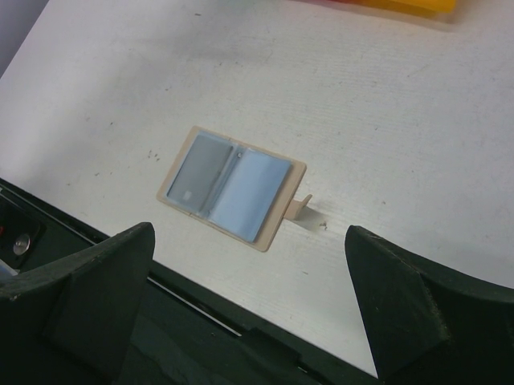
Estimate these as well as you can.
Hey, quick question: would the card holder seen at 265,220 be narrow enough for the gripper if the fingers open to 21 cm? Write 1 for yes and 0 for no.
1

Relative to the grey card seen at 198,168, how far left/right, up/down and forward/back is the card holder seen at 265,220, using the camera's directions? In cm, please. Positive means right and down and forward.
[+7.9, +5.9, -4.6]

